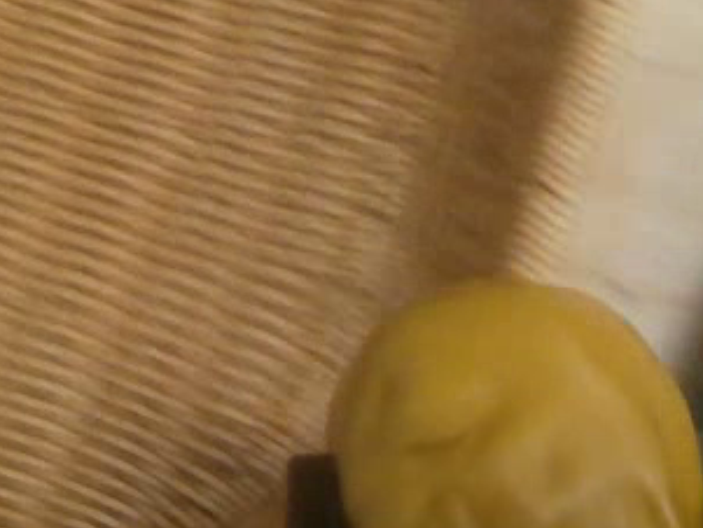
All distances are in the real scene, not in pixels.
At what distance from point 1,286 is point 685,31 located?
0.633 ft

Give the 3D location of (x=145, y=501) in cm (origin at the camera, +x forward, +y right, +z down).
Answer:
(36.3, -5.3, 6.2)

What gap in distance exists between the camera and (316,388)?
0.364 metres

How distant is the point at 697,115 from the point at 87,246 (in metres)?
0.163

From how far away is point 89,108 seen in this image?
1.276ft

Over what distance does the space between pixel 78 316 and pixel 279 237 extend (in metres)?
0.058

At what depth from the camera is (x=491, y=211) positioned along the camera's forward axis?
35.2cm

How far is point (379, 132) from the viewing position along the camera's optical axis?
14.85 inches

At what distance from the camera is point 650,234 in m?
0.364

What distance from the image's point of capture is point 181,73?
38.7 cm

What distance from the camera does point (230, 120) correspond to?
382 mm

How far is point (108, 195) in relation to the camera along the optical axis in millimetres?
382

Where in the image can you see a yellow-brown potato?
(531, 501)

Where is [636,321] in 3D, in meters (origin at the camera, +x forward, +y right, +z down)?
(0.359, 0.071, 0.014)

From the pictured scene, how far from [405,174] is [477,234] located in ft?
0.099
